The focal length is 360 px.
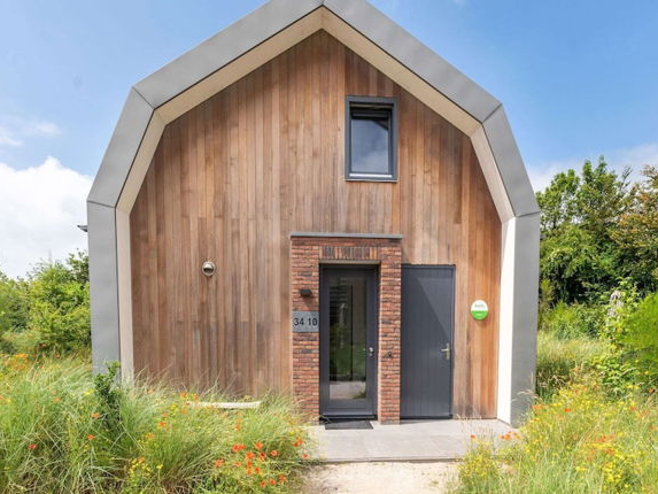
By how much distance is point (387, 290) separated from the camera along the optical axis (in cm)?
554

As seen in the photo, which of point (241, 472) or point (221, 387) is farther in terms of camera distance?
point (221, 387)

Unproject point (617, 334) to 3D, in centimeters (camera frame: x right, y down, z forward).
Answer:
(460, 140, 521)

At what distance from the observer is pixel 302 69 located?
5778 millimetres

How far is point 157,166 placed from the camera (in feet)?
19.1

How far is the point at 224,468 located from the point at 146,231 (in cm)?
374

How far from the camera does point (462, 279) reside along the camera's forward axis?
5.72 metres

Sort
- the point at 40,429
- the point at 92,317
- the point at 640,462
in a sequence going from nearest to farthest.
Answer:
the point at 640,462 → the point at 40,429 → the point at 92,317

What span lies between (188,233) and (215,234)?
399 millimetres

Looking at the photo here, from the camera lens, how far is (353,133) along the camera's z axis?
19.5 feet

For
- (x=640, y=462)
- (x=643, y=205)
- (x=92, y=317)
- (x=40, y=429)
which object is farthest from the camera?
(x=643, y=205)

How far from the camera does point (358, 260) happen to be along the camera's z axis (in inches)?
221

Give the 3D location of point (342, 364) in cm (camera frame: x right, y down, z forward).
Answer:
(25, 196, 592)

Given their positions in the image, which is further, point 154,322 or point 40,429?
point 154,322

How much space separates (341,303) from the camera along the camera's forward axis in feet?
19.4

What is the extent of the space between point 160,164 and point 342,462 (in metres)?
5.04

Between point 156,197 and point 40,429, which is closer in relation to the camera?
point 40,429

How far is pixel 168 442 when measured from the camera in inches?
143

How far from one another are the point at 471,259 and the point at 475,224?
0.59 m

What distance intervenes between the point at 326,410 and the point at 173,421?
272 cm

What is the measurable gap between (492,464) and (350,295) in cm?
312

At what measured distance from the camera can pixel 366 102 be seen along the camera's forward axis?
5.78 meters

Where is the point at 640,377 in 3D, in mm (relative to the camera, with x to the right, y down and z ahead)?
(4584, 1920, 4771)
